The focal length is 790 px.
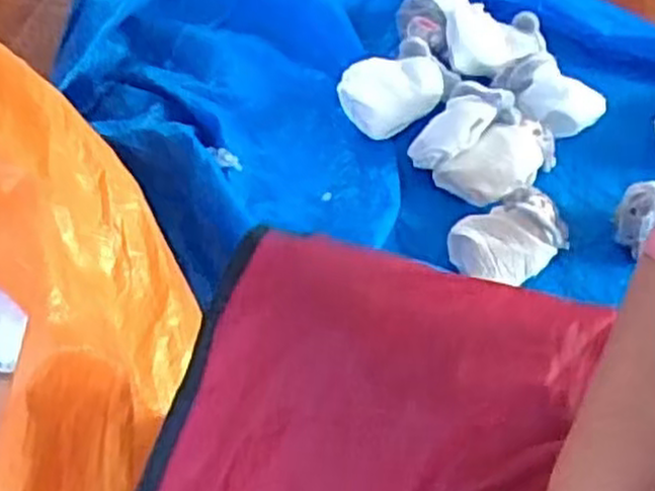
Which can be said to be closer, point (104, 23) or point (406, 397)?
point (406, 397)

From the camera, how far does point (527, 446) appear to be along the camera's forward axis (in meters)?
0.42

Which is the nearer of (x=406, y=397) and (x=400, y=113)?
(x=406, y=397)

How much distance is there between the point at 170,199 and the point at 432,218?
362 mm

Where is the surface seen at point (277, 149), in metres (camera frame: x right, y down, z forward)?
(-0.073, -0.142, 1.187)

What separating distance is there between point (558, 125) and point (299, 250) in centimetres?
84.9

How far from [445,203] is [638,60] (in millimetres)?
442

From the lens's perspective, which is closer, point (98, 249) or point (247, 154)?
point (98, 249)

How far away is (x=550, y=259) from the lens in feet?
3.43

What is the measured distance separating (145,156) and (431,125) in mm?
407

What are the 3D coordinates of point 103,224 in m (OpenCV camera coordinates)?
(-0.221, -0.020, 0.804)

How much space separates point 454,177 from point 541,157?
139 millimetres

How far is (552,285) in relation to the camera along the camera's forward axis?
103.9cm

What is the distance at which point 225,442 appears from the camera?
0.46 meters

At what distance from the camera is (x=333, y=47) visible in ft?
4.17

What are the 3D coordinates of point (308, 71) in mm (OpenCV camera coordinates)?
(-29, -271, 1250)

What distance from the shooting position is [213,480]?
1.512ft

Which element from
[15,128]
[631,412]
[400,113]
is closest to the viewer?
[631,412]

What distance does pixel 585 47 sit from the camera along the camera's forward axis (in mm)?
1299

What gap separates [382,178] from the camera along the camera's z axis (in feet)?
3.75

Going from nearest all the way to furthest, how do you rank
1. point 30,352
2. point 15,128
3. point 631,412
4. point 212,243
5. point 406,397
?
point 631,412, point 406,397, point 30,352, point 15,128, point 212,243

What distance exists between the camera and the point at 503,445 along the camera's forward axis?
1.389 ft

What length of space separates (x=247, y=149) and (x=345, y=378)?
758mm
